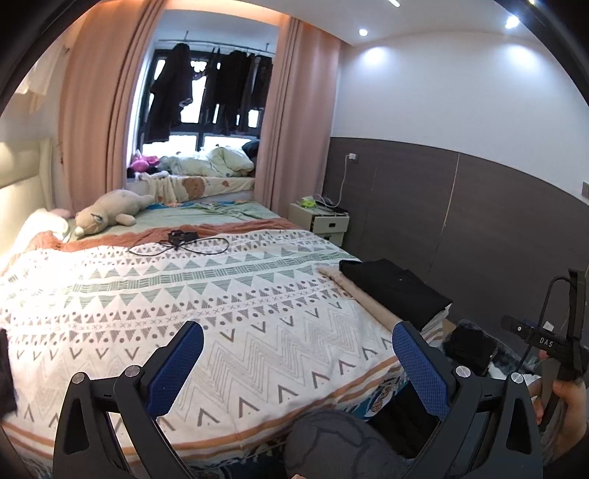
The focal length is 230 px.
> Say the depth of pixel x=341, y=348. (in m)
0.50
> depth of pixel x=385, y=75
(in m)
1.42
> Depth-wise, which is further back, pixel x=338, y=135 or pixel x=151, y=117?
pixel x=338, y=135
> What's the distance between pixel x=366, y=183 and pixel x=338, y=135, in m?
0.64
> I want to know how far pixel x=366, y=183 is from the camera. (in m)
1.82
